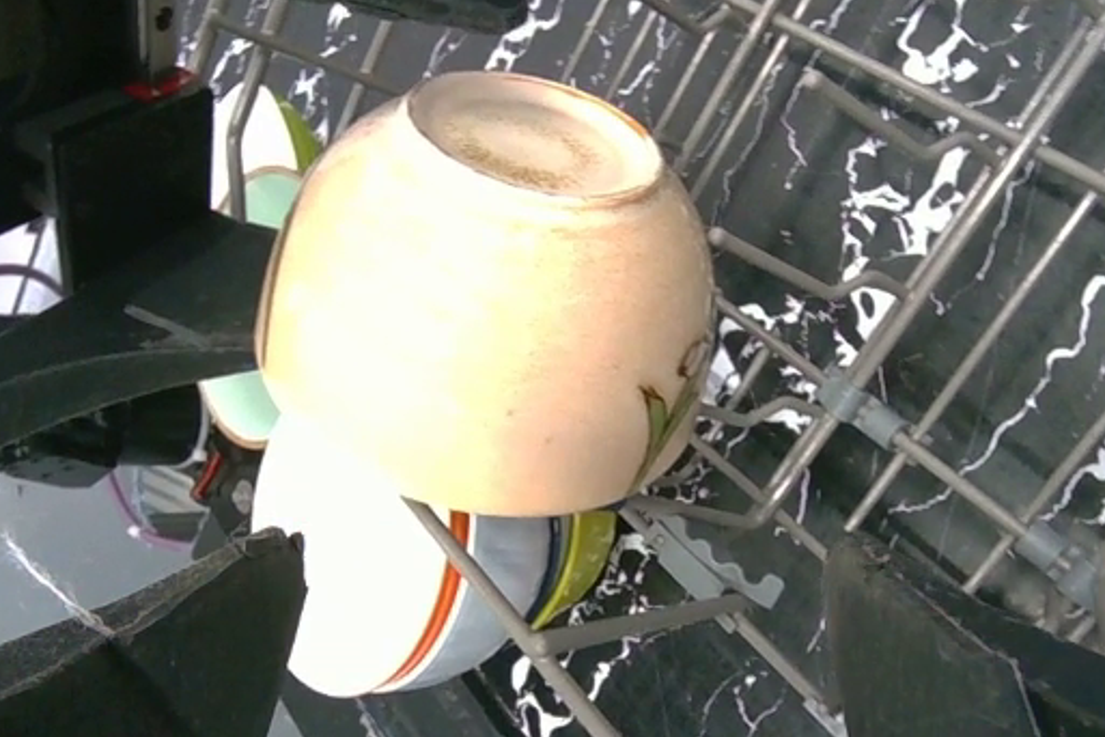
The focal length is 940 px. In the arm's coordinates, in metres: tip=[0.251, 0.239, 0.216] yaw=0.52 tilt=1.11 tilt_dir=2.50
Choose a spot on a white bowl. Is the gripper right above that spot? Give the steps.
White bowl: pixel (397, 626)
Spot straight below the gripper: (958, 531)
Error right in the image ≈ -0.140 m
Error up in the image ≈ -0.028 m
Image right, in the arm's axes = (cos(yaw), sin(yaw)) = (cos(0.52), sin(0.52)) = (0.868, 0.497)
Image up, in the arm's axes = (-sin(yaw), cos(yaw)) = (-0.497, 0.868)
Move = error right × image right + error up × image up = -0.140 × (0.868, 0.497) + (-0.028) × (-0.497, 0.868) = (-0.108, -0.094) m
Target = tip + move = (0.251, 0.239) + (-0.108, -0.094) = (0.143, 0.145) m
Distance to move = √((-0.108)² + (-0.094)²) = 0.143 m
Lined up (within 0.02 m)? 0.143 ≥ 0.02, so no
